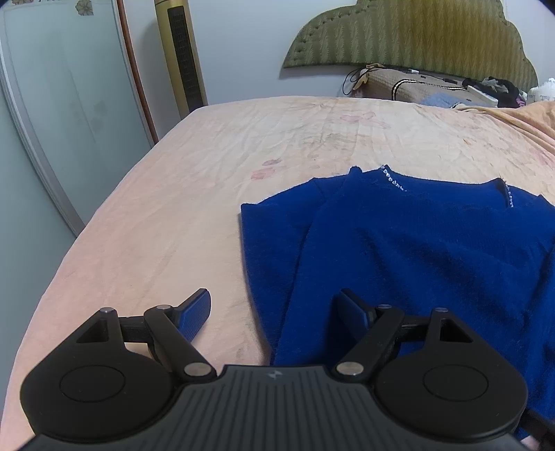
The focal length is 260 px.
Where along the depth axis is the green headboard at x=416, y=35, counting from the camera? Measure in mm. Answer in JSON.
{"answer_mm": 928}
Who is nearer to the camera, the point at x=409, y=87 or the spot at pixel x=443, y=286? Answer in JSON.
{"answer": "spot at pixel x=443, y=286"}
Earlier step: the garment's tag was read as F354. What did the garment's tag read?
The garment's tag read F354.
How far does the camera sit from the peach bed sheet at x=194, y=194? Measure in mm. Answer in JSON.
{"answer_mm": 283}
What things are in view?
A black gripper, blue fabric, a pale peach sheet, a green headboard, a tall gold and dark object, and some items with a cable near the headboard.
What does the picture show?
A black gripper is in front of a dark blue piece of fabric lying on a pale peach surface, with a green scalloped headboard in the background.
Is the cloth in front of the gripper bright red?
No, it's dark blue.
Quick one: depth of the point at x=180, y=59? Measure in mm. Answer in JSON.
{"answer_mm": 839}
